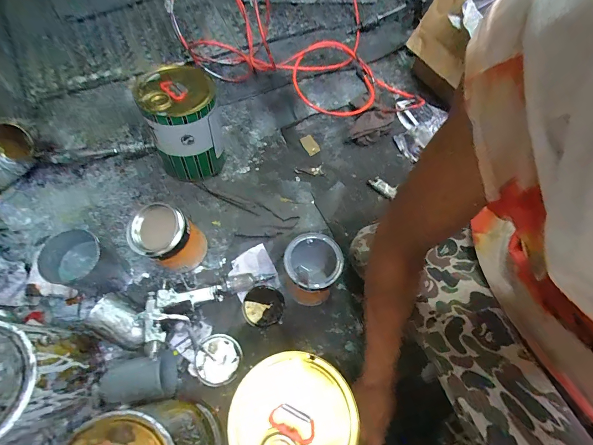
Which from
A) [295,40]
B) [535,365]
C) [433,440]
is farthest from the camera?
[295,40]

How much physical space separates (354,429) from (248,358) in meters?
0.273

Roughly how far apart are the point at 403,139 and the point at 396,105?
0.108 meters

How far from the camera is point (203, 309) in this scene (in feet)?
2.142

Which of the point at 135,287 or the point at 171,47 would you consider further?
the point at 171,47

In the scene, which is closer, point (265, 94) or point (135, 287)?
point (135, 287)

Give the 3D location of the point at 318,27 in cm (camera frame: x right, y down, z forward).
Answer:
(7.6, -66.3, 106.6)

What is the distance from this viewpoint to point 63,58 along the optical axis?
3.161 feet

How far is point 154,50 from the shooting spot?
101.6 cm

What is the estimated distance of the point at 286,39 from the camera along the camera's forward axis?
1.025 m

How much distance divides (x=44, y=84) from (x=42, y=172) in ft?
1.100

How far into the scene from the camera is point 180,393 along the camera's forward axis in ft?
1.938

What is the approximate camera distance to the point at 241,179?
81.2 cm

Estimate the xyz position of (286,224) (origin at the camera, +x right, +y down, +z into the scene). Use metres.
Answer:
(-0.024, 0.006, 0.749)

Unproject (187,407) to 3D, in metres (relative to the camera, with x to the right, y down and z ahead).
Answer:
(-0.183, 0.311, 0.527)

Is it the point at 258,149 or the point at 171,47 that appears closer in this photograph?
the point at 258,149

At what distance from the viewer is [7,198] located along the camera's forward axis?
751mm

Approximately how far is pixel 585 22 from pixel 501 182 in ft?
0.435

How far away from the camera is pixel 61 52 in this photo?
0.932 meters

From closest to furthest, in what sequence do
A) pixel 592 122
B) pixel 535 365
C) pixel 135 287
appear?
pixel 592 122, pixel 535 365, pixel 135 287

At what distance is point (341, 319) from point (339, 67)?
72.8 centimetres

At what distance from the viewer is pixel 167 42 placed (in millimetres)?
1018

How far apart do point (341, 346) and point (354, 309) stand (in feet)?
0.259
